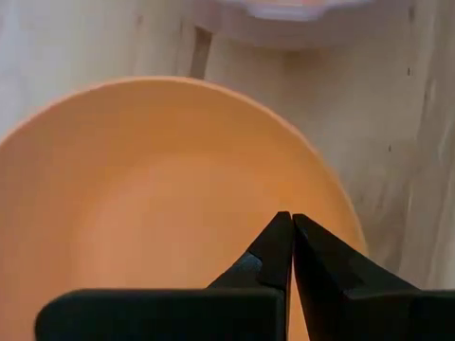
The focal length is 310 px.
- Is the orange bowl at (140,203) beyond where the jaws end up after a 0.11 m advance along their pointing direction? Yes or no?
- No
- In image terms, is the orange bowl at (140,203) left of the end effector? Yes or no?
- Yes
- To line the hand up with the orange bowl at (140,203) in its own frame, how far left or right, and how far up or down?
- Left: 0.082 m and down: 0.021 m
